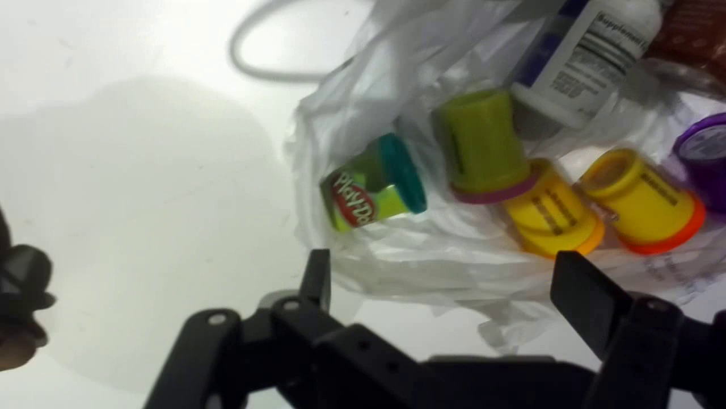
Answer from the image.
Q: Exceeds 2 cm in width: the teal-lidded can at 368,190?
A: yep
Q: Which is nearer to us in this shot, the purple can at 705,153 or the brown container?
A: the brown container
Q: Report the longest visible dimension of the teal-lidded can at 368,190. Use centimeters.
A: approximately 5.7 cm
Q: The white labelled bottle at 596,63 from the purple can at 705,153, distance? Use centimeters.
A: approximately 11.4 cm
